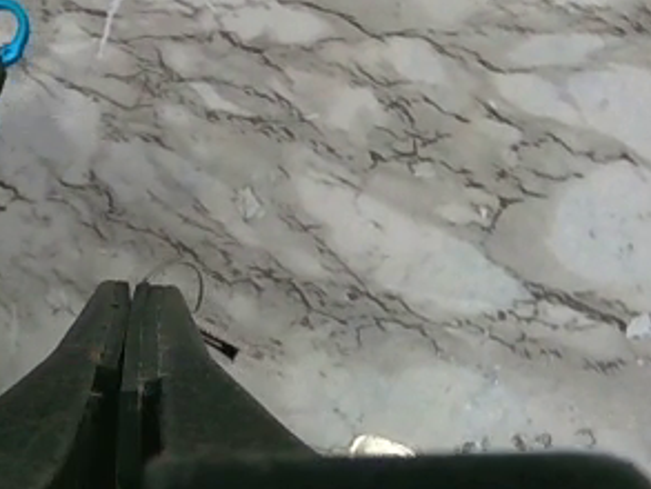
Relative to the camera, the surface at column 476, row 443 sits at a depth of 27 centimetres.
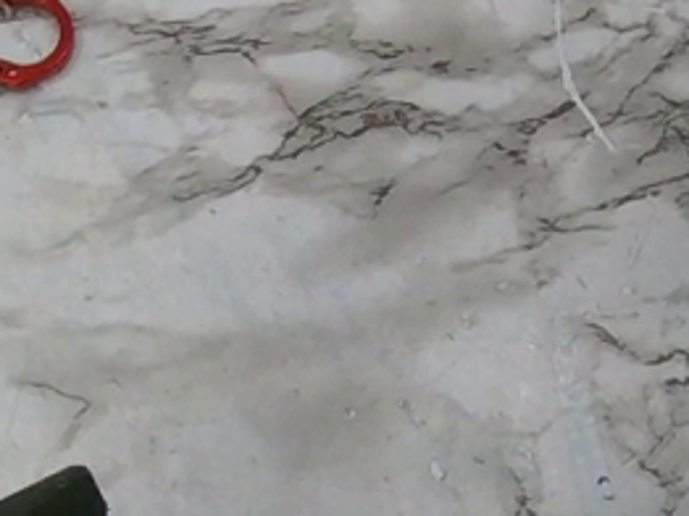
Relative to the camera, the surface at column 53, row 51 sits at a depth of 25 centimetres.
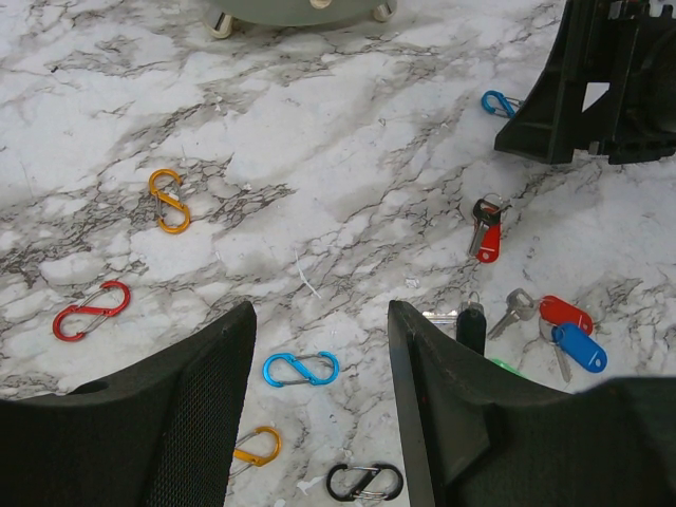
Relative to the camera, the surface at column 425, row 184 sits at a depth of 35 centimetres.
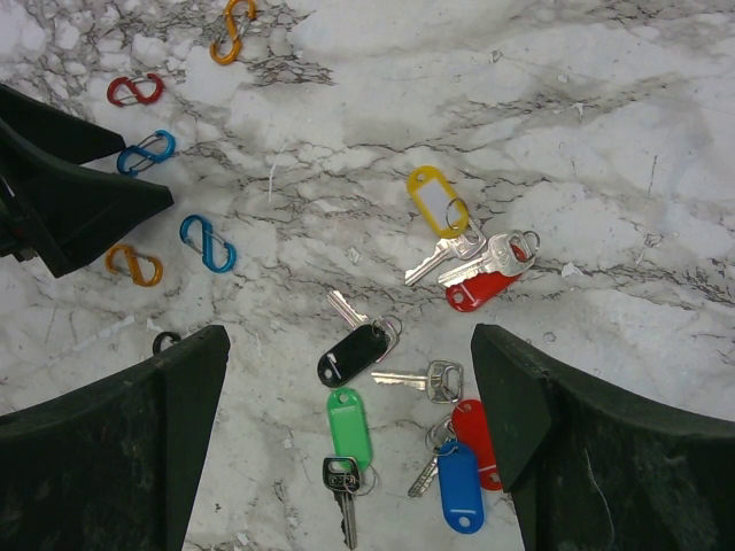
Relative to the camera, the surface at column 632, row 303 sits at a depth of 23 centimetres.
